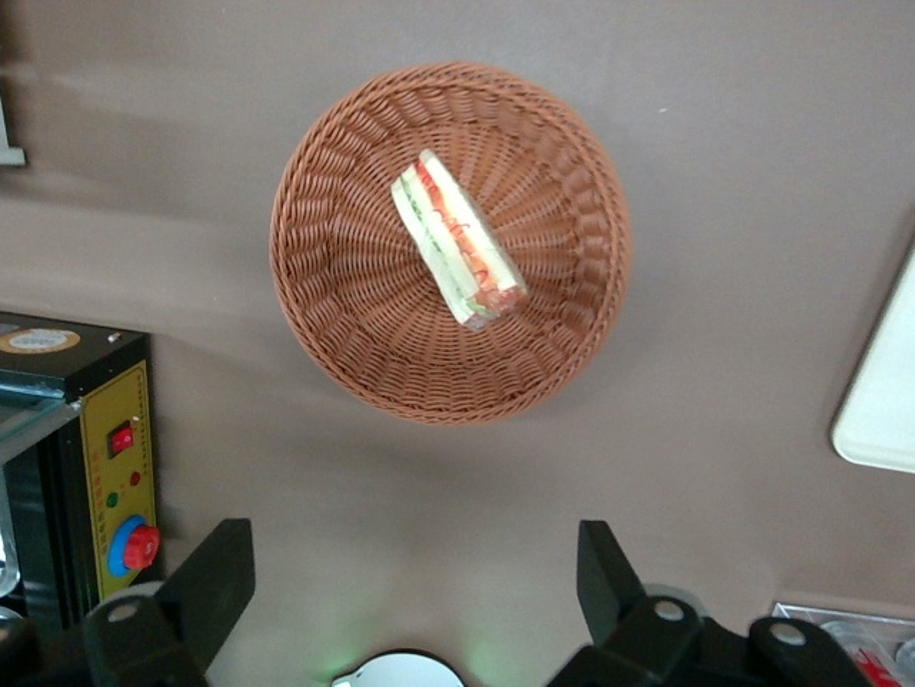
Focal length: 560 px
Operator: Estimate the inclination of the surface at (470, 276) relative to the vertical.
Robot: 48 degrees
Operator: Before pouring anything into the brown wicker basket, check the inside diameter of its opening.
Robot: 10.8 inches
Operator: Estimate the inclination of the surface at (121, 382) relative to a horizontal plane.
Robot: 88 degrees
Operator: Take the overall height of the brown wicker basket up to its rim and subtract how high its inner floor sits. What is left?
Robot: 1.7 inches
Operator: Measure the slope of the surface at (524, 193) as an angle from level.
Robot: 8 degrees
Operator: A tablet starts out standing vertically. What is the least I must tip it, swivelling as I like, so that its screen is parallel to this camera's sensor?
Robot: 71 degrees
